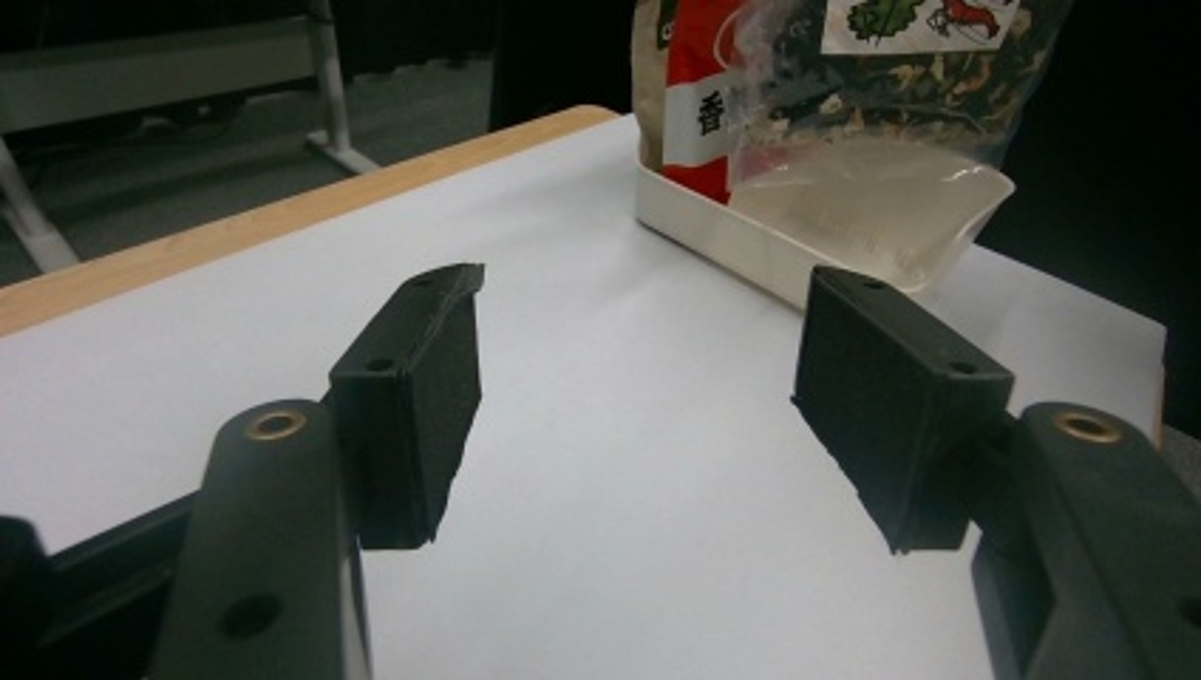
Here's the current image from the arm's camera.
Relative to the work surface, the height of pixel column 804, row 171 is 82 mm.
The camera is 244 mm above the work surface.
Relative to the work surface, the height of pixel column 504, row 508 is 0 mm.
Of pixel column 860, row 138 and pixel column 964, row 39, pixel column 860, row 138 is lower.
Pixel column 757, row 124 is 102 mm above the work surface.
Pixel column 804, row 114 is 116 mm above the work surface.
